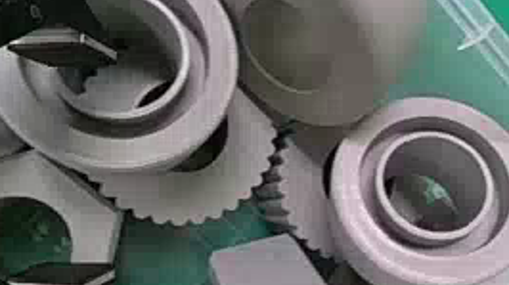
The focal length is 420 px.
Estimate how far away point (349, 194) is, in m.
0.197
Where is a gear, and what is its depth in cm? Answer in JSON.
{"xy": [186, 194], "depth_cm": 22.5}
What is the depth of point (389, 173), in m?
0.244
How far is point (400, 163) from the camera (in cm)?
23.8
